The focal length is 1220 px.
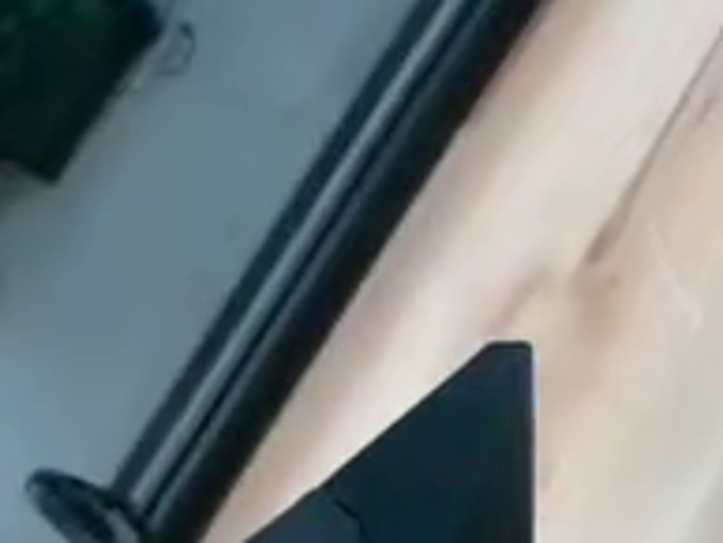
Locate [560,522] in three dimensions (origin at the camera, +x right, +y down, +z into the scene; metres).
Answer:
(0.059, 0.073, 0.354)

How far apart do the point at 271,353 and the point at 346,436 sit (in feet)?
0.161

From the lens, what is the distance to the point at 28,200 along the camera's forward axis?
290.8 cm

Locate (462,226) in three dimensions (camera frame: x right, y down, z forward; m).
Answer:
(0.038, -0.017, 0.443)

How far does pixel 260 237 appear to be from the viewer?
7.148ft

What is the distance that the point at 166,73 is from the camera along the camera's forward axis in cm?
273.8

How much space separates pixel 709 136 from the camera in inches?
14.83

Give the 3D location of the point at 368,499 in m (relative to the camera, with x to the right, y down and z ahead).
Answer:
(0.001, 0.014, 0.076)

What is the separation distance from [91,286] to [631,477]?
2.255 meters

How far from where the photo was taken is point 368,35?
224.3 centimetres

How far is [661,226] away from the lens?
374 millimetres

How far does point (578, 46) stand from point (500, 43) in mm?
39

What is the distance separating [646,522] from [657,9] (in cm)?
18.7

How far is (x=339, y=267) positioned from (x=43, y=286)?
228.9 centimetres

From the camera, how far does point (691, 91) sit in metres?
0.392

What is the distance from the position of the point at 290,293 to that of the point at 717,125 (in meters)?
0.178

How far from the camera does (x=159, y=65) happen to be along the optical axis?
9.147 ft

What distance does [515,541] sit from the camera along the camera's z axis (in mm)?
89
